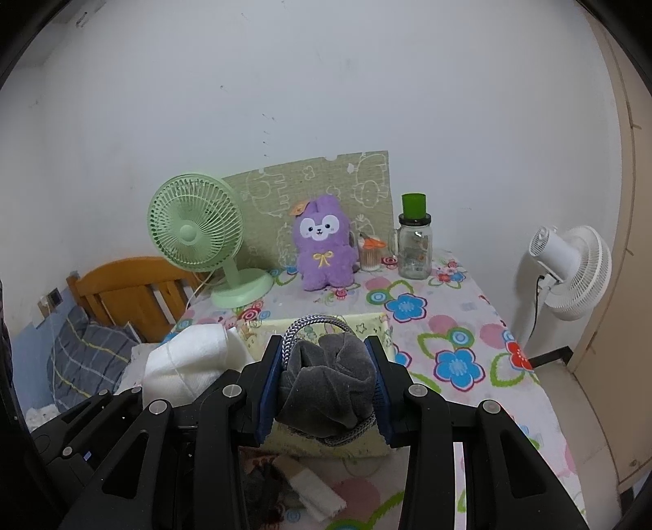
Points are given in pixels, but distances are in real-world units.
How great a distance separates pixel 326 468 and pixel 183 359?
8.78 inches

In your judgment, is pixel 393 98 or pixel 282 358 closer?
pixel 282 358

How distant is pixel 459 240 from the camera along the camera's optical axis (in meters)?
0.633

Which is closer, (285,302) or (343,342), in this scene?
(343,342)

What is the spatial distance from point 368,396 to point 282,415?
0.035 m

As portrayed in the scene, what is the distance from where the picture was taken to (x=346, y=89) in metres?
0.472

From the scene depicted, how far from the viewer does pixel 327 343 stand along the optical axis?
0.105 meters

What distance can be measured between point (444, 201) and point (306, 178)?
1.197 feet

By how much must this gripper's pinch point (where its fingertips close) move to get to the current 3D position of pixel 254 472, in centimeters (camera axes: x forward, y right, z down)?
(7.1, -7.5, 16.7)

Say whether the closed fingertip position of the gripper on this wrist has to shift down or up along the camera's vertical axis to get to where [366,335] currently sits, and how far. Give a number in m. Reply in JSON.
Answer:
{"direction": "down", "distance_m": 0.037}

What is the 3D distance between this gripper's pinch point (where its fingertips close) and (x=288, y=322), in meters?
0.200

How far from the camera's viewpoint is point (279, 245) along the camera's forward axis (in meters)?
0.685

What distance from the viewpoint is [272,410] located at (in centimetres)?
8.3

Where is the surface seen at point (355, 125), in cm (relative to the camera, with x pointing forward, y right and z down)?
(51.7, 7.5, -36.7)

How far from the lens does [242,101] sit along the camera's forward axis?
19.35 inches

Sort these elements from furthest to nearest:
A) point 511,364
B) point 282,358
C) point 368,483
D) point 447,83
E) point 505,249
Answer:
point 505,249, point 447,83, point 511,364, point 368,483, point 282,358

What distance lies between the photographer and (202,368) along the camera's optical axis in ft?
0.375

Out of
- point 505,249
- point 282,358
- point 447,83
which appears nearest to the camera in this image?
point 282,358

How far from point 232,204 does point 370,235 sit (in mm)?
363

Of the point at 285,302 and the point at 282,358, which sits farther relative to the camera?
the point at 285,302

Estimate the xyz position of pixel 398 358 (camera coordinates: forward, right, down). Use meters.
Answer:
(0.358, 0.113, 0.121)

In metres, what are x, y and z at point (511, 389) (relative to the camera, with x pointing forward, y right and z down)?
(0.251, 0.261, 0.154)

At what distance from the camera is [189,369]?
10.9 centimetres

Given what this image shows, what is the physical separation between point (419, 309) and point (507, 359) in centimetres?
19.4

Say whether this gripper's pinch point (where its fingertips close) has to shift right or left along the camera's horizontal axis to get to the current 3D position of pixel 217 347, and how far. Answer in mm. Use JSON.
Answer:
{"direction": "left", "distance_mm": 56}

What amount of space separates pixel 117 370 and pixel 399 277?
98.8cm

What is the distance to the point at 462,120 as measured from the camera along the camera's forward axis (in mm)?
474
